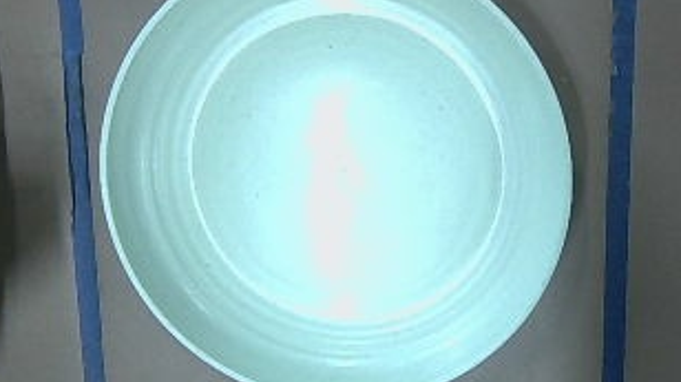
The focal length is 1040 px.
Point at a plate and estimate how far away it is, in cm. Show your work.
Location: (334, 149)
Endpoints: (100, 171), (571, 171)
Apparent span = 571 - 100 = 471 px
Real span: about 19.5 cm
Depth = focal length * real span / apparent span = 1040 * 19.5 / 471 = 43.1 cm
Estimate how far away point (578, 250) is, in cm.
44.9
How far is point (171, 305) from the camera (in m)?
0.440
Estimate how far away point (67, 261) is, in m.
0.464
